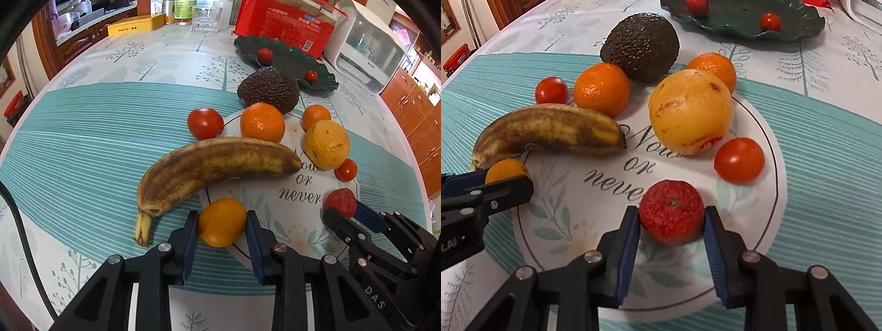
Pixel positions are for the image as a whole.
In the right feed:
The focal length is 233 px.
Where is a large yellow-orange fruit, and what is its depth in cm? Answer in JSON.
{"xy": [690, 112], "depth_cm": 12.1}
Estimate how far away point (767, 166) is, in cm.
14.7
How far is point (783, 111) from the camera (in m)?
0.174
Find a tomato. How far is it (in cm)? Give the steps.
Location: (739, 160)
Edge pixels: (717, 150), (762, 170)
Apparent size = √((762 − 717)² + (170 − 150)²) = 49 px
Physical size ≈ 2.9 cm
Distance from the camera = focal length × physical size ÷ apparent size = 233 × 2.9 ÷ 49 = 13.8 cm
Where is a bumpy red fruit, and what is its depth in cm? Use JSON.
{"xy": [671, 211], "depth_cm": 10.6}
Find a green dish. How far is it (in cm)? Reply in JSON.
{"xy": [742, 11], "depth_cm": 28.5}
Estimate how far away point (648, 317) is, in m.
0.100
